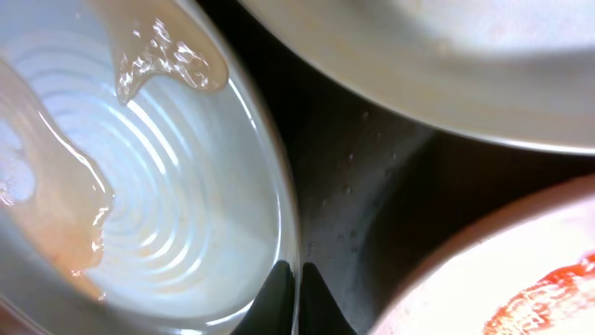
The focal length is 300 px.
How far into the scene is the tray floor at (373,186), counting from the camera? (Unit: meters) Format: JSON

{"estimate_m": 0.098}

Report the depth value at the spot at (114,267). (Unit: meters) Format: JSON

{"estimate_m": 0.130}

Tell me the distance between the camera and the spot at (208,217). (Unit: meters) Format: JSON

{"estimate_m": 0.108}

